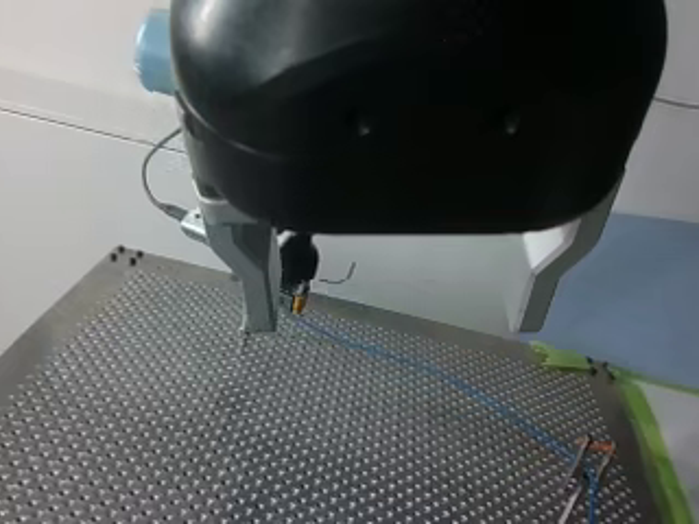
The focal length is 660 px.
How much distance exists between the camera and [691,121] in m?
1.538

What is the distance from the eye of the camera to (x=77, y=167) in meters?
1.527

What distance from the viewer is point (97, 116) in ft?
4.969

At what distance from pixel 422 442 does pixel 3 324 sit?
4.628 ft

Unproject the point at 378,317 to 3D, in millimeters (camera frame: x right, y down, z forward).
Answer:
(47, 89, 1050)

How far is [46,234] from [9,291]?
22.4 cm

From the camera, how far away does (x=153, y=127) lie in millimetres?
1527

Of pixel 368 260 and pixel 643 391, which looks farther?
pixel 368 260

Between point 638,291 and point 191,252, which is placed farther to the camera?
point 191,252

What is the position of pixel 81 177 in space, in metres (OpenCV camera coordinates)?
(-0.617, -0.194, 1.537)

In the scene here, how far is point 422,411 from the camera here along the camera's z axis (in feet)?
2.805

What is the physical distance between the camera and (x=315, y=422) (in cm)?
78.9

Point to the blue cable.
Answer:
(442,378)

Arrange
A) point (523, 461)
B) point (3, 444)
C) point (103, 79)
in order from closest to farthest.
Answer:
point (3, 444)
point (523, 461)
point (103, 79)

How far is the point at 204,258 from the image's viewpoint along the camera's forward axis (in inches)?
63.12

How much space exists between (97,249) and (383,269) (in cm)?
70.2

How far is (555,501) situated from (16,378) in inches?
24.76

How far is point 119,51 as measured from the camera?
1.573 meters

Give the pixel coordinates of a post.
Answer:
[586,457]
